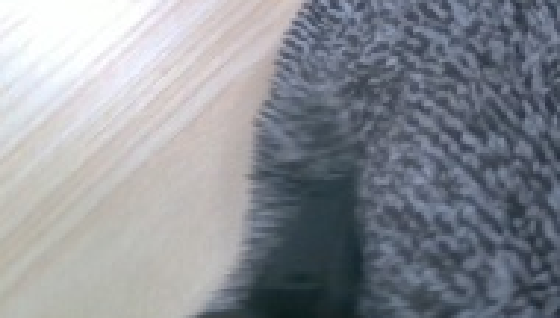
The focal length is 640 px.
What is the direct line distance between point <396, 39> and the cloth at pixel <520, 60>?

1.9 centimetres.

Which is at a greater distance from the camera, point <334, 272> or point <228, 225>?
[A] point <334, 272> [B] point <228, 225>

[B] point <228, 225>

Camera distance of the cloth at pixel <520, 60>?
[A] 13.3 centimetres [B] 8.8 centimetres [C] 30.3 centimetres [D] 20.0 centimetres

[B] 8.8 centimetres

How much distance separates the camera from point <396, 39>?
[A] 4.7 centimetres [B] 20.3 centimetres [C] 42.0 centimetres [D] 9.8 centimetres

[D] 9.8 centimetres

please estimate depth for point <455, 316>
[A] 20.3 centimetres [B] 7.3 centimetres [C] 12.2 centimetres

[B] 7.3 centimetres

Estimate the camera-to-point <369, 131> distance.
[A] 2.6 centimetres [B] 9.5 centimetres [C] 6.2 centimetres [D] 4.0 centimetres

[B] 9.5 centimetres

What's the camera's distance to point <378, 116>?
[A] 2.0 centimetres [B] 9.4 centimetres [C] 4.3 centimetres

[B] 9.4 centimetres

